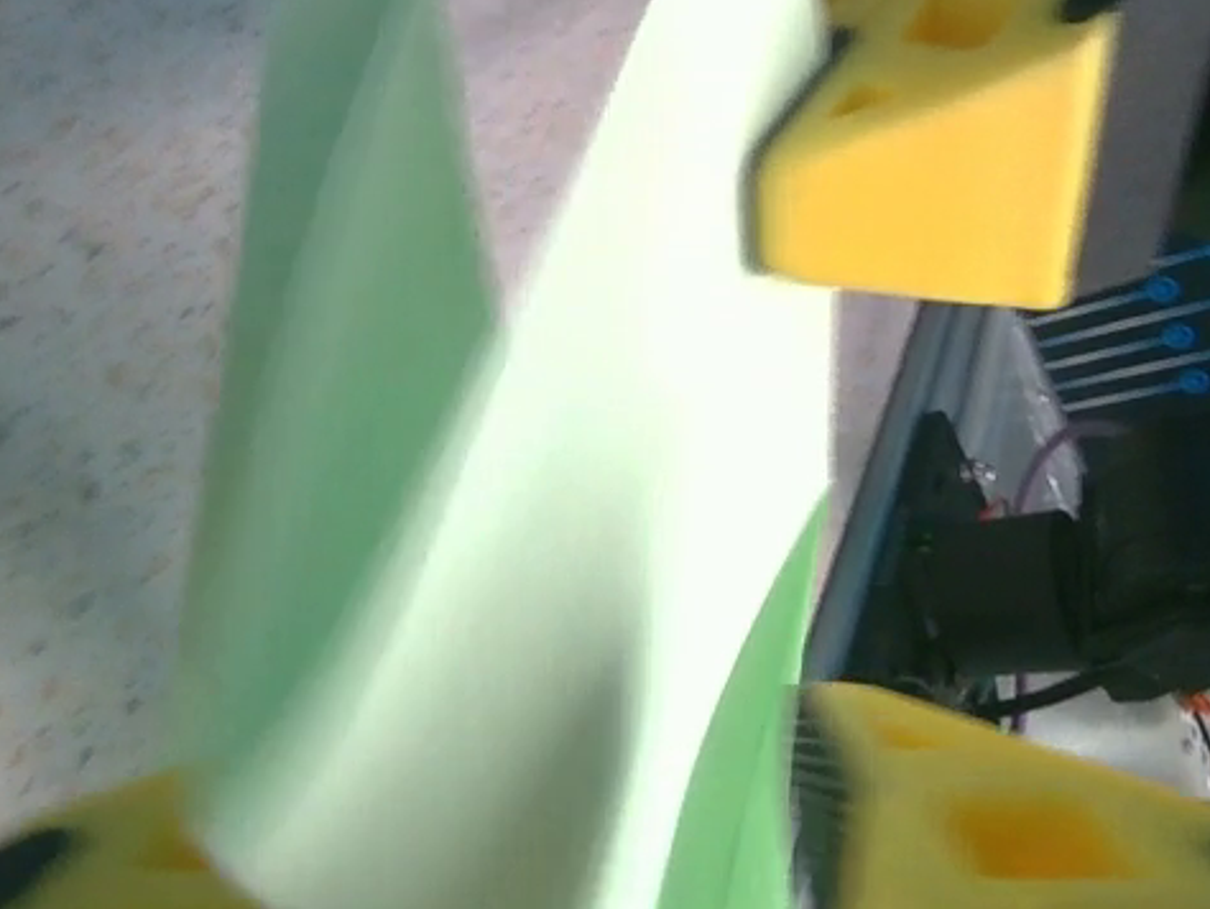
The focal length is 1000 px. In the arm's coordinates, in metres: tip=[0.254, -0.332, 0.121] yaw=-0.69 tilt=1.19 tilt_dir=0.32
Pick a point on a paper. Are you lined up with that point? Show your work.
Paper: pixel (631, 404)
Where the gripper would land if lowered straight down: (84, 762)
Offset right in the picture: about -0.011 m (measured in the arm's xy plane; from this camera angle, the point appears right of the landing spot)
Offset up in the picture: about 0.027 m
Picture right, in the arm's axes = (cos(yaw), sin(yaw)) = (cos(-0.69), sin(-0.69)) = (0.771, -0.637)
Picture up, in the arm's axes = (-sin(yaw), cos(yaw)) = (0.637, 0.771)
Move = offset right * picture right + offset up * picture up = -0.011 * (0.771, -0.637) + 0.027 * (0.637, 0.771) = (0.009, 0.028) m
Goal = tip + move = (0.254, -0.332) + (0.009, 0.028) = (0.263, -0.304) m
Distance to move = sqrt(0.009^2 + 0.028^2) = 0.029 m
Lined up (within 0.02 m)? 0.029 >= 0.02, so no
